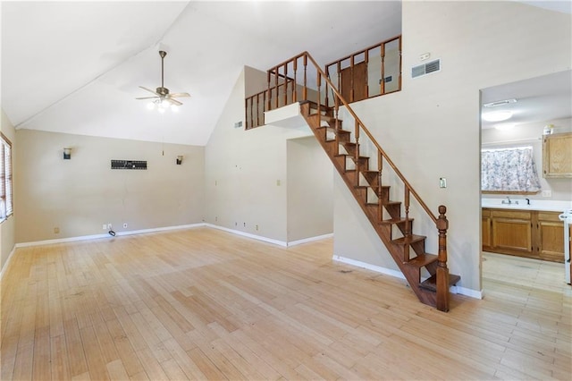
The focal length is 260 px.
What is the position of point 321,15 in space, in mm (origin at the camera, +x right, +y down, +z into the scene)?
(645, -3192, 4707)

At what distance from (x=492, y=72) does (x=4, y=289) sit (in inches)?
265

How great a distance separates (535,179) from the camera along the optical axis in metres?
4.71

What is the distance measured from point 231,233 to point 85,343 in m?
4.89

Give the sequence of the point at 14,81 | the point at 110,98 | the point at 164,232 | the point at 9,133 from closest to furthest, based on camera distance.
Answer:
the point at 14,81
the point at 9,133
the point at 110,98
the point at 164,232

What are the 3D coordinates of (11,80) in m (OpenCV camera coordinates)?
(-3.63, -1.45, 3.41)

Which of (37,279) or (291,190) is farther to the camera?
(291,190)

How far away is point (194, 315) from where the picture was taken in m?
2.79

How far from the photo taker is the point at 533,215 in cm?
443

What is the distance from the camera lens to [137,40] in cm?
430

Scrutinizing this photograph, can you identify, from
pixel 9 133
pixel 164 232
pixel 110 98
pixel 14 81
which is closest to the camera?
pixel 14 81

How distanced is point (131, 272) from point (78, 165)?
410cm

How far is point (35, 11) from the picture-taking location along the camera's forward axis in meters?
2.37

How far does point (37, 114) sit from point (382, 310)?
755cm

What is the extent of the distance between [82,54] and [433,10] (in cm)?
480

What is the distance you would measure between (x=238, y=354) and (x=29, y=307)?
2714 mm

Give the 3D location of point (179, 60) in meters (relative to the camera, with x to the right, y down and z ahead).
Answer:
(-2.33, -2.83, 5.61)

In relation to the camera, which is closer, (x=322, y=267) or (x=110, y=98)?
(x=322, y=267)

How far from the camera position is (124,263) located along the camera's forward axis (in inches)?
183

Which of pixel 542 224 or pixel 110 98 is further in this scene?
pixel 110 98

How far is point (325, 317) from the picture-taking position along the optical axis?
8.84 feet

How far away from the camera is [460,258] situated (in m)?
3.25

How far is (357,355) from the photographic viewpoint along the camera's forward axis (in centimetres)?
210
